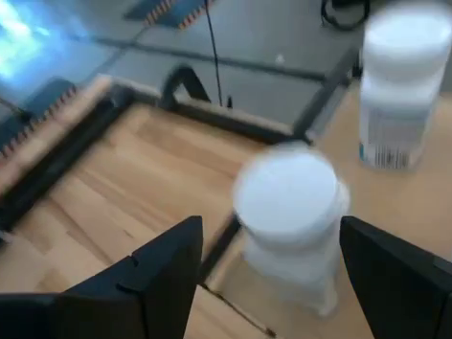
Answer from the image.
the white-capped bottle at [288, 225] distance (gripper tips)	5 millimeters
